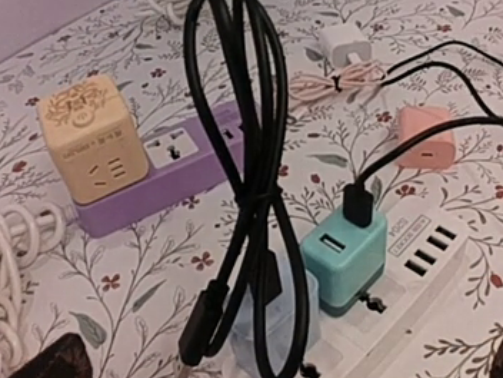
**If the white power strip located at column 426, row 245 were moved halfway toward the teal plug located at column 343, row 252, would it then be left of the teal plug located at column 343, row 252 in the camera's view?
[a] no [b] yes**
[a] no

**Using top-left origin pixel coordinates, which of the white power strip located at column 426, row 245 or the pink plug located at column 435, row 153 has the maximum vertical coordinate?
[a] the white power strip [b] the pink plug**
[a] the white power strip

**To centre the pink plug located at column 435, row 153 in the frame, would a left or right pan of the camera help?
[a] left [b] right**
[b] right

**If they were exactly equal in size, which would fill more of the frame: the pink plug located at column 435, row 153 or the teal plug located at column 343, row 252?
[a] the teal plug [b] the pink plug**
[a] the teal plug

**To push the pink plug located at column 435, row 153 away from the purple power strip located at column 182, row 178, should I put my hand on the right or left side of the pink plug located at column 435, row 153, as seen from the camera?
[a] right [b] left**
[b] left

**If a pan meant to centre the teal plug located at column 343, row 252 went the wrong way, which edge of the view would the teal plug located at column 343, row 252 drift toward, left or right?
[a] right [b] left**
[a] right

